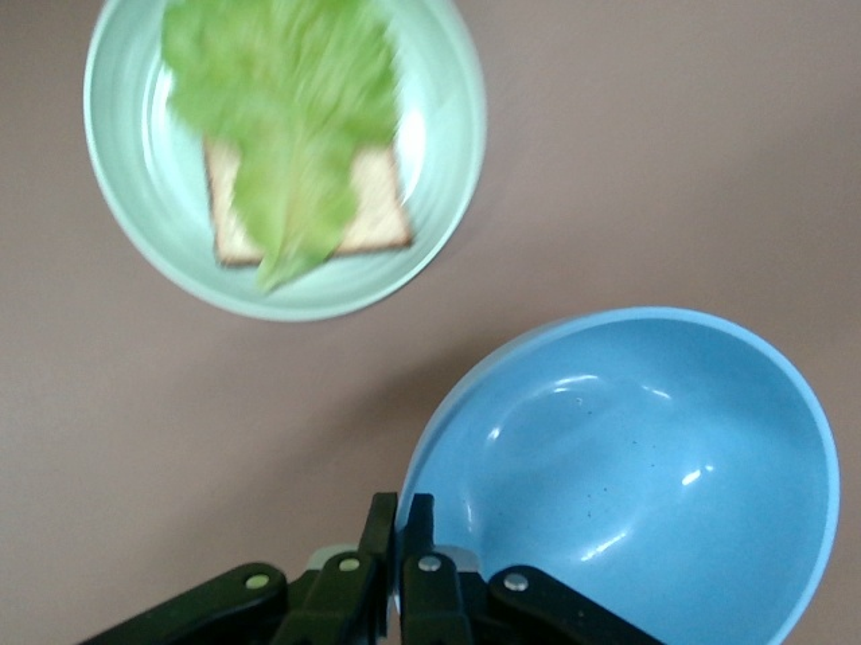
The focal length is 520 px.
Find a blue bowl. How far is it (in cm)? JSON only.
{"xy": [641, 456], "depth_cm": 17.7}
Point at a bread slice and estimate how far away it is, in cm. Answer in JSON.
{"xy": [381, 227], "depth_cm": 28.1}
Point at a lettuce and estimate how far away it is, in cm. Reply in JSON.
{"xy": [288, 81], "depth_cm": 25.9}
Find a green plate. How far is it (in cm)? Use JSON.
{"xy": [148, 160], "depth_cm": 27.5}
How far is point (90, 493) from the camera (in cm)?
31.1
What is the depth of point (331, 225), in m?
0.27
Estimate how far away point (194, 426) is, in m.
0.31
